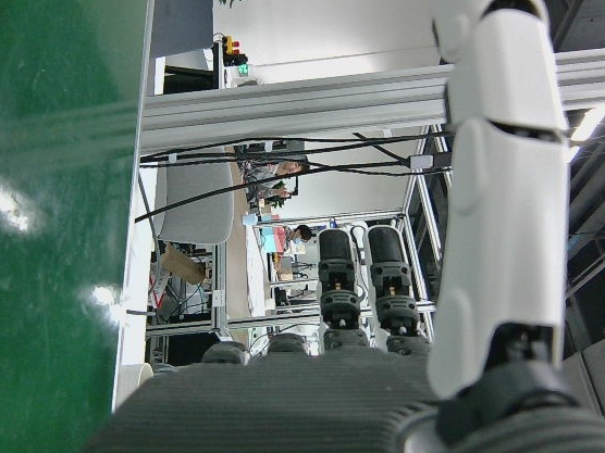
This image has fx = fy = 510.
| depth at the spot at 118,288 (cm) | 28.9 |
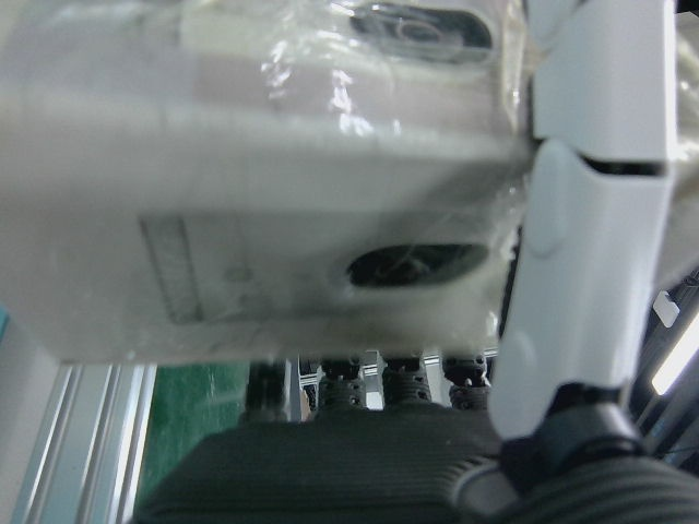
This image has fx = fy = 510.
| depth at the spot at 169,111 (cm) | 7.7 |
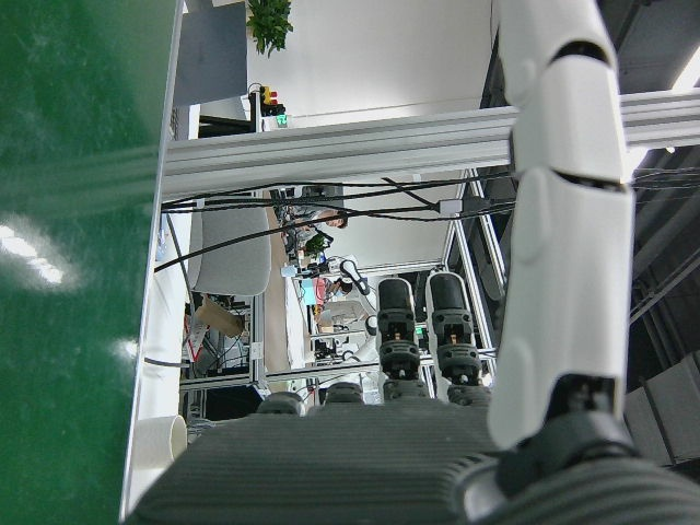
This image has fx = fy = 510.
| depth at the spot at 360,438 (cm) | 8.5 |
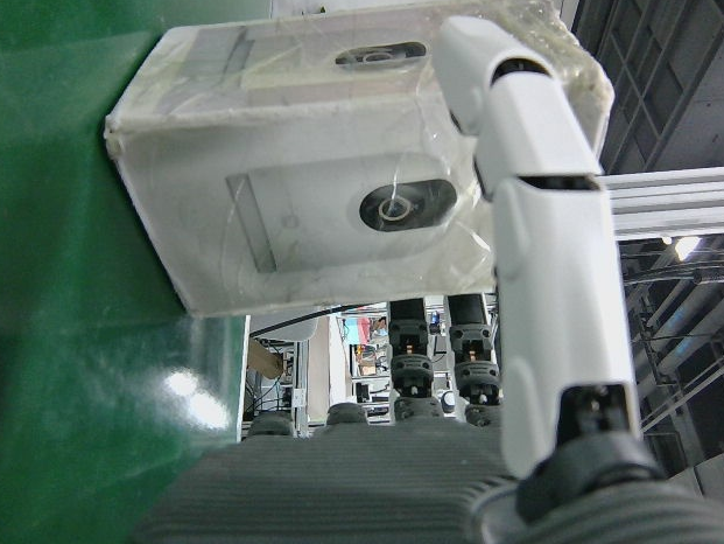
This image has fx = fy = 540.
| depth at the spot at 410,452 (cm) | 9.8 |
